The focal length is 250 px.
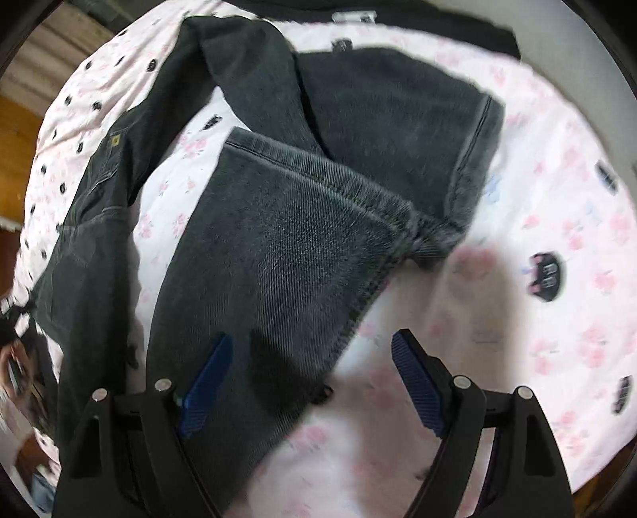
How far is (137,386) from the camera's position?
19.6 cm

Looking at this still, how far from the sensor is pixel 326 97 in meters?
0.151

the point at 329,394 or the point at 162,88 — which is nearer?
the point at 329,394

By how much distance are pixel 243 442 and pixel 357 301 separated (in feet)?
0.417

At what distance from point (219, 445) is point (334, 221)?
17.4cm

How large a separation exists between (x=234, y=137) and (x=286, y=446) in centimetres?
22.7

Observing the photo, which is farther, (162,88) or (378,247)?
(162,88)

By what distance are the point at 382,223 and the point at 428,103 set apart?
9.6cm

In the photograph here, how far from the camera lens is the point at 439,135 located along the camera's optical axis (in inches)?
4.66

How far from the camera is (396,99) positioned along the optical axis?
13.1cm

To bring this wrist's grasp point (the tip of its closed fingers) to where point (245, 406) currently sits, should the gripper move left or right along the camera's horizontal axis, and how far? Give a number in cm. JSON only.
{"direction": "left", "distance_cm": 4.4}

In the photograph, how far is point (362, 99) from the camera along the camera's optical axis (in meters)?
0.139

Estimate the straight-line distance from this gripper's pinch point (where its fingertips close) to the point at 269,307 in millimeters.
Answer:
29

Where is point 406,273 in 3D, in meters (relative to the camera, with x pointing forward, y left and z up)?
(0.131, -0.053, -0.004)

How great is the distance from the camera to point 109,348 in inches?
6.62

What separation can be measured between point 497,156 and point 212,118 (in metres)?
0.270

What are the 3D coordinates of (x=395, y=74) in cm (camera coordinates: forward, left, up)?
(13.2, -6.1, 14.0)

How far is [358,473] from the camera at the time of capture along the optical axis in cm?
11.6

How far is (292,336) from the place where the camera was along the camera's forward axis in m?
0.131

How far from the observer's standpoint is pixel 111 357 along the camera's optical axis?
0.169m

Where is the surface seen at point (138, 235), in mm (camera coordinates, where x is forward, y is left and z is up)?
(217, 189, 33)

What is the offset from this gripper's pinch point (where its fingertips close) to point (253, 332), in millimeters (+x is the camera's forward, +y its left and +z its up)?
(7, 35, -2)

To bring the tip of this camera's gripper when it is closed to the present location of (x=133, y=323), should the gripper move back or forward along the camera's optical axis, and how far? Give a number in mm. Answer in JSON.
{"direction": "forward", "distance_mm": 76}

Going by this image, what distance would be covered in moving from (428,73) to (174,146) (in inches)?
10.46

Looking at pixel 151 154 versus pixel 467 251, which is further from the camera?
pixel 151 154
